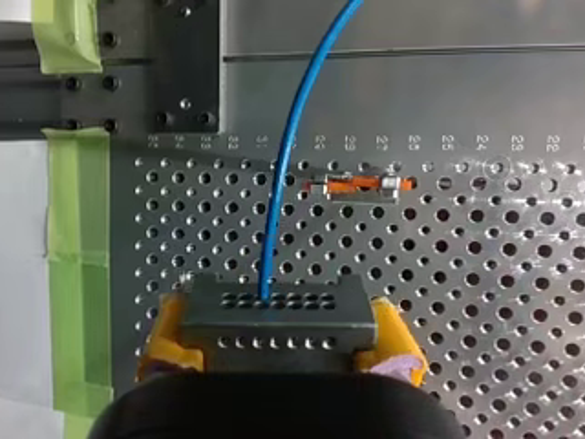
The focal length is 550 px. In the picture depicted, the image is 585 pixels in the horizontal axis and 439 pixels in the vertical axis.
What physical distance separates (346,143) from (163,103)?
129 mm

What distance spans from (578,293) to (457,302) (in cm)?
7.0

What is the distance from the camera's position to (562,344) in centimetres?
34.5

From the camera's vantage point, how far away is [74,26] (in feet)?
1.273

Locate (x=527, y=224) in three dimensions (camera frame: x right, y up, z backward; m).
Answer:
(0.143, -0.003, -0.344)

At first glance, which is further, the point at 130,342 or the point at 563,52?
the point at 130,342

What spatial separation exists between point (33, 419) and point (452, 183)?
1.195 feet

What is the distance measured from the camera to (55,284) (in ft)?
1.356

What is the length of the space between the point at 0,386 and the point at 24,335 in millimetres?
51

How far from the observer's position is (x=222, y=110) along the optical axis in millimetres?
374

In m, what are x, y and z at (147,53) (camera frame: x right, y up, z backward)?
(-0.101, 0.115, -0.384)

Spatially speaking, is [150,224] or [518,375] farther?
[150,224]

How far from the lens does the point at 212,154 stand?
14.98 inches

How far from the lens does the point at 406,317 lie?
1.191ft

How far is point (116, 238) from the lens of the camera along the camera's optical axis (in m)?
0.400

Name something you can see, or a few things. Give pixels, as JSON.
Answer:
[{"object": "grey connector", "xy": [275, 310]}]

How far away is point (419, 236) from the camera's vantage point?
0.357 meters

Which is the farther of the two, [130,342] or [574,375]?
[130,342]
